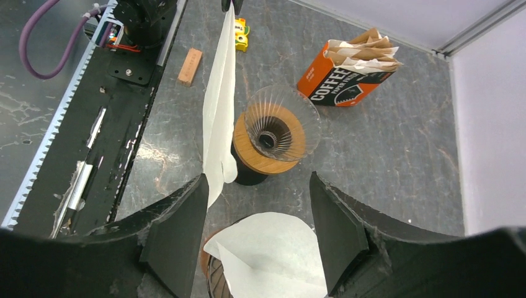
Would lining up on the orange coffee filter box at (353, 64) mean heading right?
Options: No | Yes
Yes
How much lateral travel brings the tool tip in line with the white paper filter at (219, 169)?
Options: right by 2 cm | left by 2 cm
left by 2 cm
